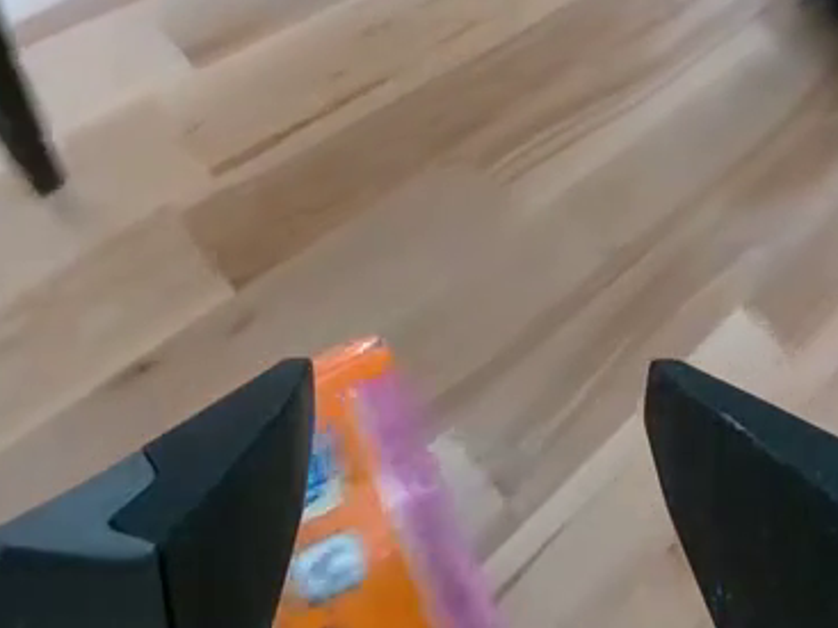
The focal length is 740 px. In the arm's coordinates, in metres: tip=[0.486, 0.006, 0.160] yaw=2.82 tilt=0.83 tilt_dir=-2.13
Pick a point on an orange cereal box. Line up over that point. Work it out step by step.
Orange cereal box: pixel (384, 610)
Spot straight below the gripper: (420, 455)
Gap right in the image ≈ -0.006 m
Gap up in the image ≈ -0.028 m
Image right, in the arm's axes = (cos(yaw), sin(yaw)) = (cos(2.82), sin(2.82)) = (-0.949, 0.316)
Image up, in the arm's axes = (-sin(yaw), cos(yaw)) = (-0.316, -0.949)
Move = gap right · image right + gap up · image up = -0.006 · (-0.949, 0.316) + (-0.028) · (-0.316, -0.949) = (0.015, 0.025) m
Target = tip + move = (0.486, 0.006) + (0.015, 0.025) = (0.501, 0.031) m
Distance to move = √(0.015² + 0.025²) = 0.029 m
Lined up before moving (within 0.02 m)? 0.029 ≥ 0.02, so no
